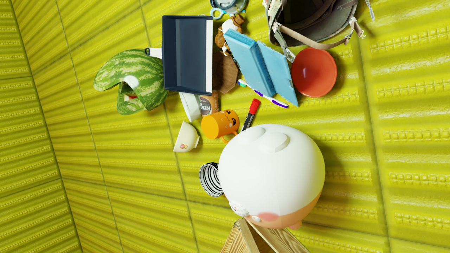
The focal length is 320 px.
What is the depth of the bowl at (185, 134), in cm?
117.4
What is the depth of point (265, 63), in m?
0.789
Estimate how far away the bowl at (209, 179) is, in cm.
112.2
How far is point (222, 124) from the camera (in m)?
0.981
